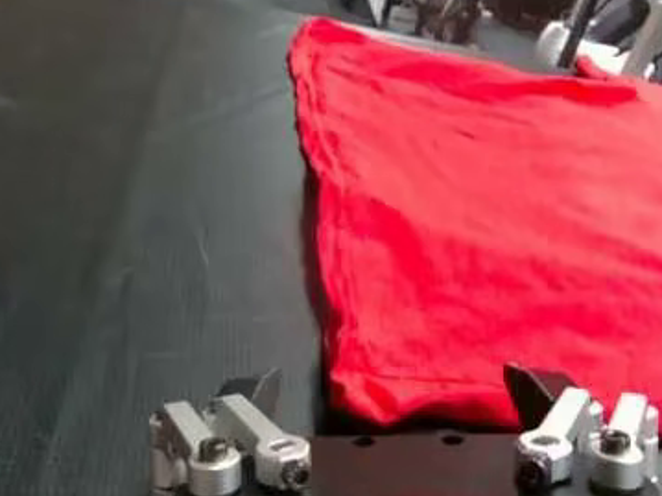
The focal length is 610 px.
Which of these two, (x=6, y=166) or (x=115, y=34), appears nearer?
(x=6, y=166)

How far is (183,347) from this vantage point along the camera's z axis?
0.253 m

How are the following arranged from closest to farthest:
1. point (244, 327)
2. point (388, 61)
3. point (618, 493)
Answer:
point (618, 493) → point (244, 327) → point (388, 61)

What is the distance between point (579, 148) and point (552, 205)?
10.7 cm

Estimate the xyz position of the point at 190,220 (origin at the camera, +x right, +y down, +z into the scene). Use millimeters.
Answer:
(-72, -14, 317)

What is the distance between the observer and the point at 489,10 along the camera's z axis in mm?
3799

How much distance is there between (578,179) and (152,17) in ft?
1.201

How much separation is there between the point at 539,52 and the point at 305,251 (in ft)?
10.143

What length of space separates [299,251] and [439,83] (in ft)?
0.880

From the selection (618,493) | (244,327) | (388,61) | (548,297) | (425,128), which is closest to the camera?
(618,493)

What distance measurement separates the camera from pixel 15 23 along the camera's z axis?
448 mm

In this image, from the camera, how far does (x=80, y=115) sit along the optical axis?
0.371 meters

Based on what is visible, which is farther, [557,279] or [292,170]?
[292,170]

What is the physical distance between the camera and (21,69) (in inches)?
15.71

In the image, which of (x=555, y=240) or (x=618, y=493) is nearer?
(x=618, y=493)

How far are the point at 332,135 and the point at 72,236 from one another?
180 millimetres

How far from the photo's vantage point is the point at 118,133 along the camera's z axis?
0.364 m

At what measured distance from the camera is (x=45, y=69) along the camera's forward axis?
1.330 ft

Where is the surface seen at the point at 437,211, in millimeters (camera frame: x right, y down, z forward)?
(64, -22, 355)

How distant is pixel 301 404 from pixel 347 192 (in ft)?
0.455

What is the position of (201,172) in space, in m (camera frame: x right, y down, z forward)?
(-0.073, -0.043, 0.352)

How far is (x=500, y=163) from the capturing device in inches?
16.94

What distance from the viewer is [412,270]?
1.016ft
